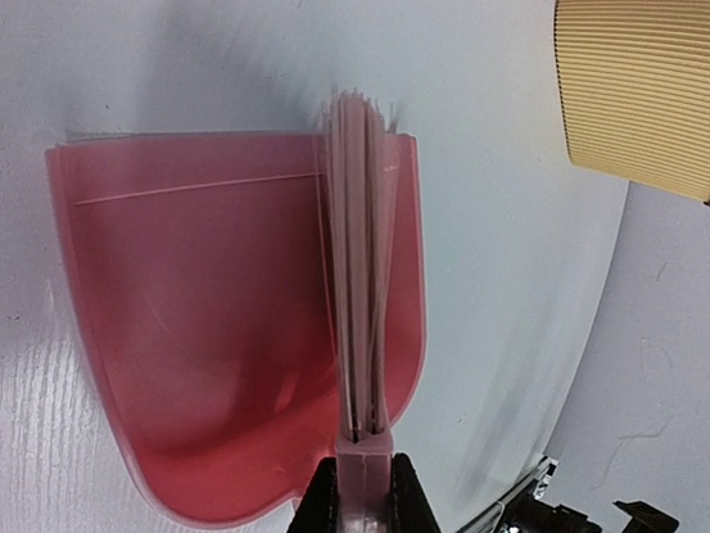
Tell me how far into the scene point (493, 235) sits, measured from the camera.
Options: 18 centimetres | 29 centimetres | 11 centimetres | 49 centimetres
29 centimetres
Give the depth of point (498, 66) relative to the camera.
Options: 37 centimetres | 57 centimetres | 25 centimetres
25 centimetres
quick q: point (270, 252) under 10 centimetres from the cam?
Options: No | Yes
No
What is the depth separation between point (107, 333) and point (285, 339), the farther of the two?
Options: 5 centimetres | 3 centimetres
5 centimetres
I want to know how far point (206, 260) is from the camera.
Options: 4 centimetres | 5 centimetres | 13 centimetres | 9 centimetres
13 centimetres
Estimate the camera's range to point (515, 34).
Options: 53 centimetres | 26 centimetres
26 centimetres
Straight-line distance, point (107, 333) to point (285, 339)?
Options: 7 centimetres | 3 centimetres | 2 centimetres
7 centimetres
